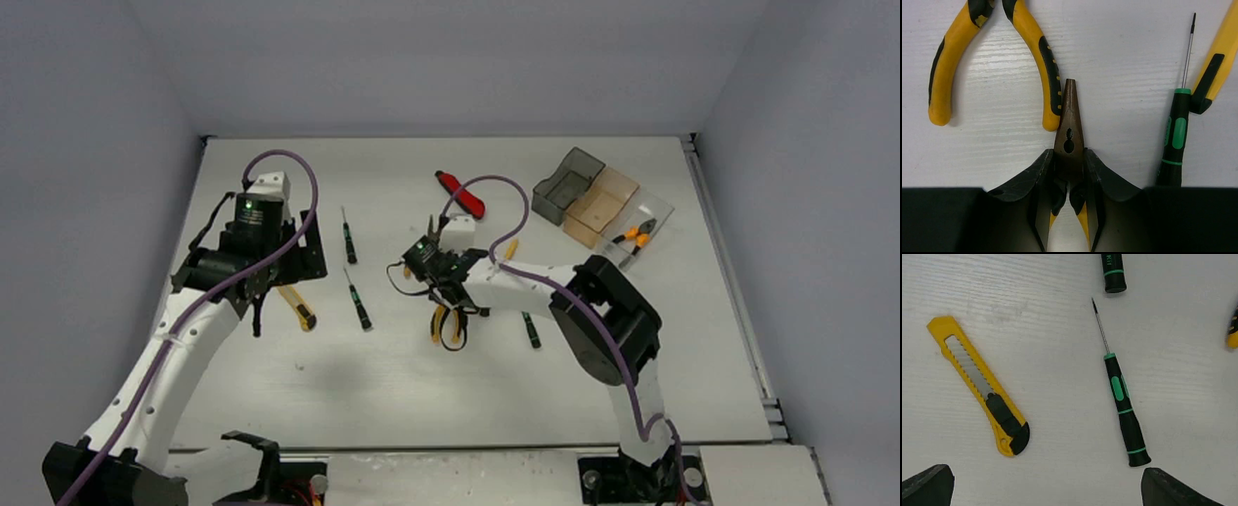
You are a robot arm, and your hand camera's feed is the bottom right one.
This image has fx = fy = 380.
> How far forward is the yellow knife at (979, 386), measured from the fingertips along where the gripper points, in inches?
Roughly 5.7 in
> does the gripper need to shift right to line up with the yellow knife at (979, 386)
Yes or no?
No
